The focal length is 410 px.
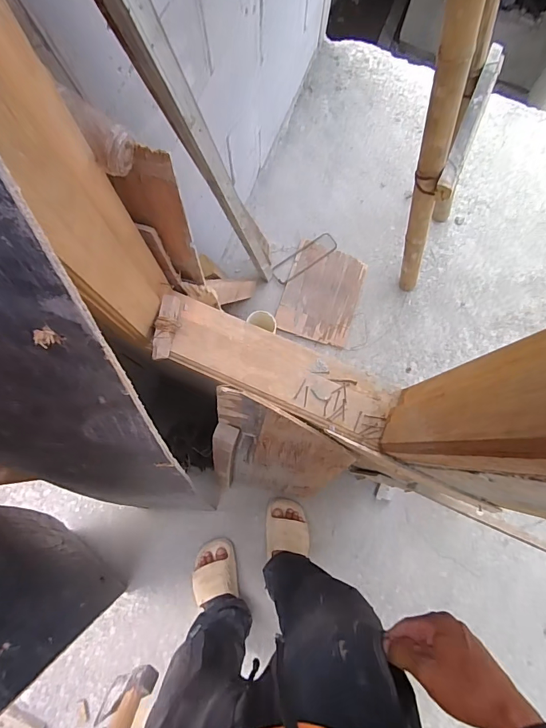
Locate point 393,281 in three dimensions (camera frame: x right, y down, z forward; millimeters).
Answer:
(425, -290, 1444)

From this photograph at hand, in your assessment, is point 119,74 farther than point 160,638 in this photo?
No

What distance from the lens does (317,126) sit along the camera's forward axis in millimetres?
1570

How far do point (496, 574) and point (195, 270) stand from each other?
1.26 m

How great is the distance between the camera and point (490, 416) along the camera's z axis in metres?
0.32

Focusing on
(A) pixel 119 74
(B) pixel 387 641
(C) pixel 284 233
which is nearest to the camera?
(B) pixel 387 641

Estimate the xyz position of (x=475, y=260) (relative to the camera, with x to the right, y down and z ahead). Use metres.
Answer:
(0.741, -0.380, 1.499)

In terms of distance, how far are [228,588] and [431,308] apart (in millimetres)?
1110

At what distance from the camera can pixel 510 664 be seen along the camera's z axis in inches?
45.93

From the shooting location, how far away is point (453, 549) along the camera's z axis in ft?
4.10

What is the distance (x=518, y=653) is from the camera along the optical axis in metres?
1.18

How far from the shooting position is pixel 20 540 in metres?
0.64

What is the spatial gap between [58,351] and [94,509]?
3.840 ft

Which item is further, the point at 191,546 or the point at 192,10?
the point at 191,546

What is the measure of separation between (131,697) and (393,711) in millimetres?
318

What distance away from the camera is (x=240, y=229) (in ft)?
3.07

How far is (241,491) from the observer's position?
1.28 m

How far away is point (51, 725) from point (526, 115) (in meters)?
2.64

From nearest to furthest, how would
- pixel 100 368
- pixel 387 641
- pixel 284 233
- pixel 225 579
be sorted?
pixel 100 368
pixel 387 641
pixel 225 579
pixel 284 233

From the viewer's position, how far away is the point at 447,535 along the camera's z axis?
4.149 feet

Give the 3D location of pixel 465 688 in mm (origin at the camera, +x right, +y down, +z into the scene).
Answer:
(172, 291, 367)

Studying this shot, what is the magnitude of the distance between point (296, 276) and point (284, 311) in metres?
0.14

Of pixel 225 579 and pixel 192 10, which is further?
pixel 225 579
